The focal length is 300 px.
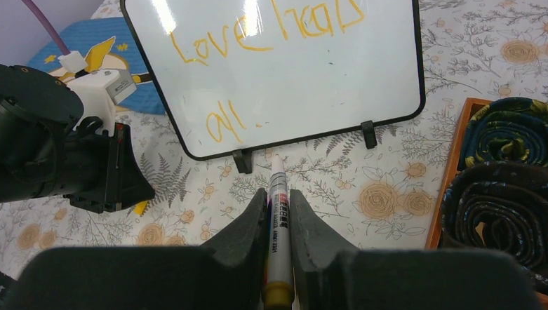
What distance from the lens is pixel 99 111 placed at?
1.036 ft

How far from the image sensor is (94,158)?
31.6 cm

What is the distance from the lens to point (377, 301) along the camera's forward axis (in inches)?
1.20

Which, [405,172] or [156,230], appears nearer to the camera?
[405,172]

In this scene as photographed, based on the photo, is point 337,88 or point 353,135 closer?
point 337,88

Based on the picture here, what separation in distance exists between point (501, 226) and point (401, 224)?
0.088 m

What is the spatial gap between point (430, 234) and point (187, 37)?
0.330 m

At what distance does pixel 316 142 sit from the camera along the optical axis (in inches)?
15.48

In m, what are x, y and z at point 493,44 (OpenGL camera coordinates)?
(0.287, 0.144, -0.386)

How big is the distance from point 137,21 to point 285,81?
0.575 feet

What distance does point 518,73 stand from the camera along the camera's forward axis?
35.7 cm

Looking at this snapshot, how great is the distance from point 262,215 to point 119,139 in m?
0.275

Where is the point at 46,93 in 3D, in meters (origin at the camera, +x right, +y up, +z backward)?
(-0.172, 0.047, -0.233)

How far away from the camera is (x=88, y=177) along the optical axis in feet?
1.019

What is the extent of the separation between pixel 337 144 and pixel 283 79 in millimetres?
108

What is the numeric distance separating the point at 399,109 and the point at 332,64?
0.300 feet

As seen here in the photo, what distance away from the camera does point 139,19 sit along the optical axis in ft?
1.100

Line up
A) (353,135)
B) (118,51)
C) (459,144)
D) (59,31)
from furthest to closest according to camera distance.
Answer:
(59,31) > (118,51) > (353,135) > (459,144)

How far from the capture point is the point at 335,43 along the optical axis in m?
0.315

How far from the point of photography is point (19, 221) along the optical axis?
479 millimetres

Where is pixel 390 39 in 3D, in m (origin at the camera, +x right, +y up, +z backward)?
(0.119, 0.117, -0.305)

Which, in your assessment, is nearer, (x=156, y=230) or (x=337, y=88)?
(x=337, y=88)

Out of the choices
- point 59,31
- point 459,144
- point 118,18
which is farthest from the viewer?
point 59,31
